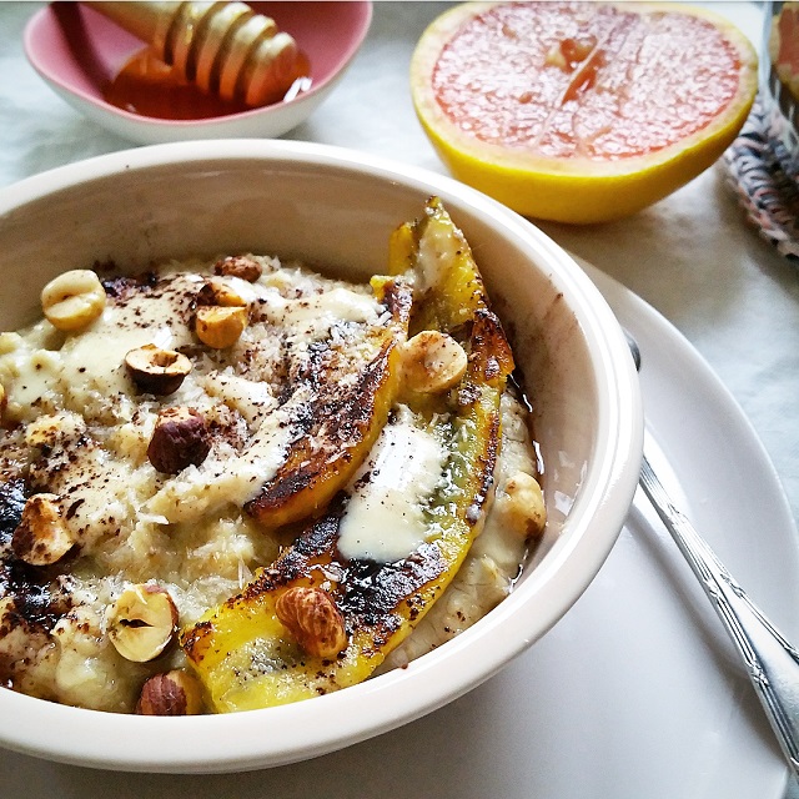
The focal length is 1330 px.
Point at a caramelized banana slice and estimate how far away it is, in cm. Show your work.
Pixel: (338, 556)
Edge pixels: (267, 705), (481, 282)
Apparent size = sqrt((481 - 267)^2 + (705 - 282)^2) = 474 px
Real size: about 8.4 cm
Depth = focal length * real size / apparent size = 1330 * 8.4 / 474 = 23.6 cm
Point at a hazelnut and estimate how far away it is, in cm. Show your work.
Pixel: (141, 622)
Edge pixels: (129, 659), (155, 584)
Apparent size = sqrt((155 - 129)^2 + (659 - 584)^2) = 79 px
Real size: about 1.4 cm
Depth = focal length * real size / apparent size = 1330 * 1.4 / 79 = 23.6 cm
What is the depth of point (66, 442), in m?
0.26
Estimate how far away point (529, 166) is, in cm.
33.9
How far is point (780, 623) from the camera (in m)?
0.26
